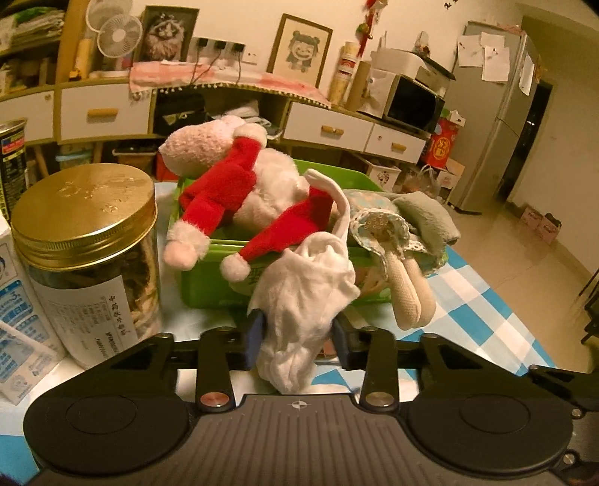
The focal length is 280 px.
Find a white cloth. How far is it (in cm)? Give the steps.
Location: (306, 287)
Endpoints: (266, 268), (349, 303)
Span in pixels = sqrt((349 - 266)^2 + (303 - 268)^2) = 90 px
True span: about 4.7 cm
Depth = focal length * true span / span in pixels = 280 * 4.7 / 90 = 14.6 cm
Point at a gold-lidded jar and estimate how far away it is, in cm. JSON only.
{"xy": [84, 233], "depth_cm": 8.7}
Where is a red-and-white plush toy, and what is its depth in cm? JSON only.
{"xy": [257, 186], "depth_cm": 18.7}
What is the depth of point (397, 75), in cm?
112.3
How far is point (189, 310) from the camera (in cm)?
20.1
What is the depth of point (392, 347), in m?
0.089
